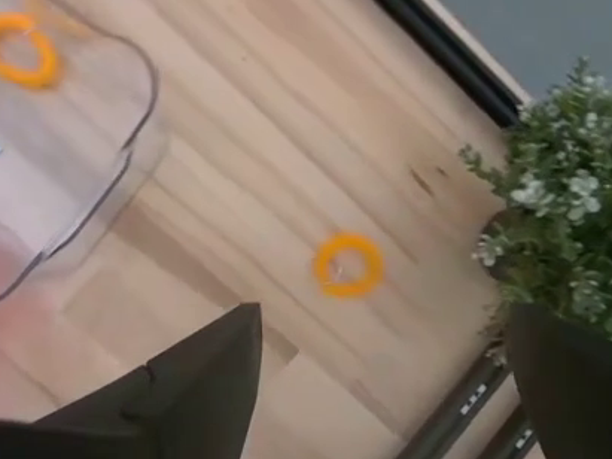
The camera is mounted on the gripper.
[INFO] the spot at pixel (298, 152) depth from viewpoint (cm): 39
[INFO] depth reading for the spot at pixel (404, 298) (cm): 39
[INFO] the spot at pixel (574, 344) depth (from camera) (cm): 8
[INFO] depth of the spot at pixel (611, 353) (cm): 7
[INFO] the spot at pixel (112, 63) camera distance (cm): 38
